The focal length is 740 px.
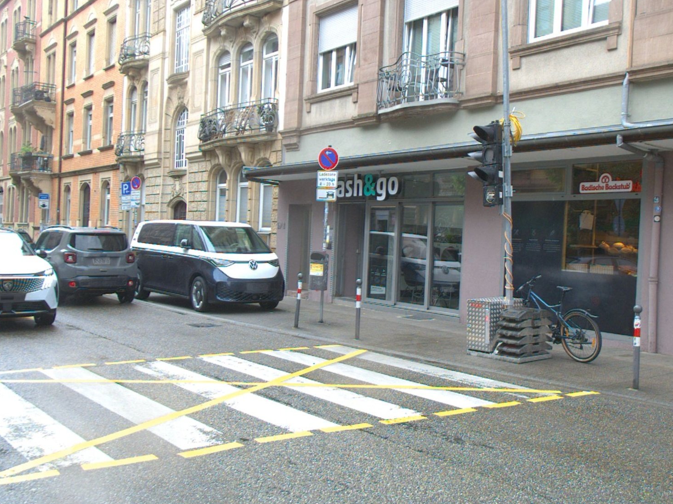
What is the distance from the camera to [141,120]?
96.7 ft

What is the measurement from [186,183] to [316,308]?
1073 cm

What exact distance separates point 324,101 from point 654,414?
523 inches

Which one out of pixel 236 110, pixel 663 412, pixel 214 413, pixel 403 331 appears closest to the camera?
pixel 214 413

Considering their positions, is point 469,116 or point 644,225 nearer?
point 644,225

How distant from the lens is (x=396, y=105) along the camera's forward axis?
52.3 feet

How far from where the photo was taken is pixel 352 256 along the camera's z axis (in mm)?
18456

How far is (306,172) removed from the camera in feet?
57.2

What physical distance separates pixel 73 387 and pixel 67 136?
106 feet

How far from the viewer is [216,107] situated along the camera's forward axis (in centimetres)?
2418

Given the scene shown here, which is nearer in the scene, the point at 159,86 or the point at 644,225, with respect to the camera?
the point at 644,225

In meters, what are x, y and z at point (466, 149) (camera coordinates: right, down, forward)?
(2.28, -1.72, 12.94)

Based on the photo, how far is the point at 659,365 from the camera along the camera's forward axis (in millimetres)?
9916

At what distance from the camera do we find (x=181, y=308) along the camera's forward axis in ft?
53.8

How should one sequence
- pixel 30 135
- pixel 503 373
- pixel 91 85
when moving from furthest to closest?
1. pixel 30 135
2. pixel 91 85
3. pixel 503 373

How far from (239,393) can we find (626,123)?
7679 mm

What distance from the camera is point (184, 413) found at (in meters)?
6.72

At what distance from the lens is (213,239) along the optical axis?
17.9m

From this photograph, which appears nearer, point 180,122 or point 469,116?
point 469,116

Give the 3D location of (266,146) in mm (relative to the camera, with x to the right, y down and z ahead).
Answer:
(-2003, -2877, 21126)

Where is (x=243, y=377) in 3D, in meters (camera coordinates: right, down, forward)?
(-1.08, 1.39, 8.57)

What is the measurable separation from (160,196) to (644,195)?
1951 cm

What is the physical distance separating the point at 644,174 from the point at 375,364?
5.29 metres
